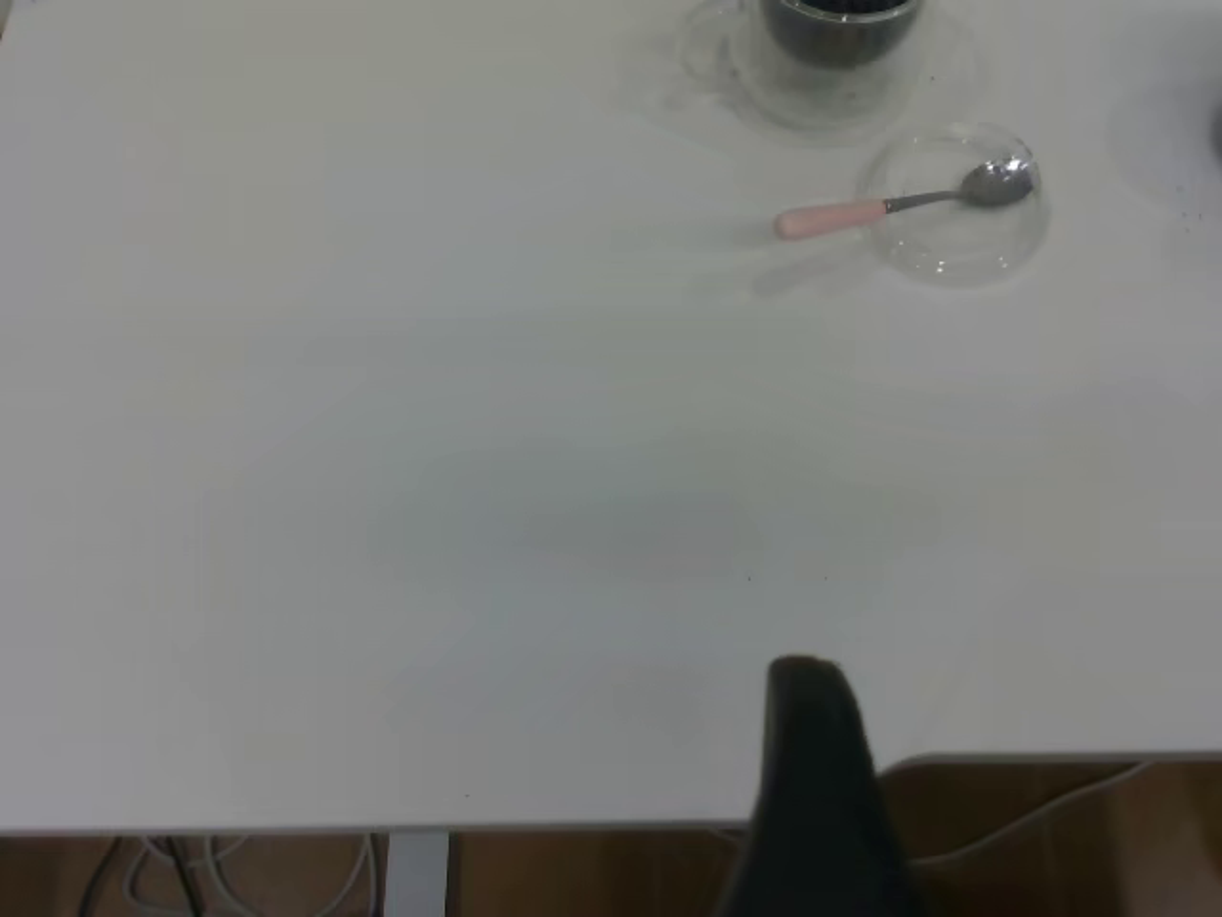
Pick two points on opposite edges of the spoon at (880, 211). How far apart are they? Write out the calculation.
Physical size ≈ 12.5 cm
Endpoints: (782, 236), (1030, 175)
Size in the image = √((1030 - 782)² + (236 - 175)²) = 255 px
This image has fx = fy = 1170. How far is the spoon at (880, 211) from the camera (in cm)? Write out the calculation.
Distance from the camera = focal length · physical size / size in the image = 1170 · 12.5 / 255 = 57.4 cm
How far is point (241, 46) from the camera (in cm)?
61.2
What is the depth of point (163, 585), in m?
0.490
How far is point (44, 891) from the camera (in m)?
1.126
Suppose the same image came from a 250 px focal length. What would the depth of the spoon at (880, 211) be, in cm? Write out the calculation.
Distance from the camera = focal length · physical size / size in the image = 250 · 12.5 / 255 = 12.3 cm
